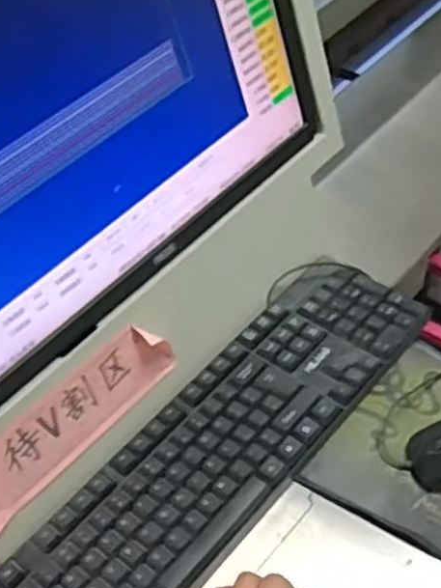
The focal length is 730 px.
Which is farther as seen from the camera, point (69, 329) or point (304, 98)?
point (304, 98)

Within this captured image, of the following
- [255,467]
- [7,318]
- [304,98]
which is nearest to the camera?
[7,318]

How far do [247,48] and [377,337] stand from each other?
0.272 metres

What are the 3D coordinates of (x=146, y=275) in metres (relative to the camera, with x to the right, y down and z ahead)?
(-0.061, -0.014, 0.592)

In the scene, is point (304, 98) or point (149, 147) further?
point (304, 98)

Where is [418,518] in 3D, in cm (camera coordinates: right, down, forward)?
(15.2, 17.3, 55.2)

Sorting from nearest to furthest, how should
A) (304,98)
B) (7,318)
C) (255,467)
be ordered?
(7,318)
(255,467)
(304,98)

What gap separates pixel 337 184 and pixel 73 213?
1.376 ft

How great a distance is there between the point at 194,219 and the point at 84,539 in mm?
276

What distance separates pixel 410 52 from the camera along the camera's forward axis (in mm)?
1312

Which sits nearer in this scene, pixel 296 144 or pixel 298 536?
pixel 298 536

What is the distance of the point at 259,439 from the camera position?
1.928ft

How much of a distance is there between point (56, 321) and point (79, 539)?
0.167m

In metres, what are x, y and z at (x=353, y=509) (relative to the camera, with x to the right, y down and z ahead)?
(0.105, 0.170, 0.564)

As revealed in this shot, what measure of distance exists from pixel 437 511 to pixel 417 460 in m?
0.043

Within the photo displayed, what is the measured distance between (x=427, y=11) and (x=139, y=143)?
0.936 metres

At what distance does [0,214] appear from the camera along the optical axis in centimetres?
49.0

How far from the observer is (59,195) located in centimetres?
52.2

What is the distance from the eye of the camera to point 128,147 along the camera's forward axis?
1.843ft

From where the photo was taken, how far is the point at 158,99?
57.3cm

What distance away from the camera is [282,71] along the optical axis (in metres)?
0.671

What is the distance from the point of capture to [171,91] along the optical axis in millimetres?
581

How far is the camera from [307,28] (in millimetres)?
691
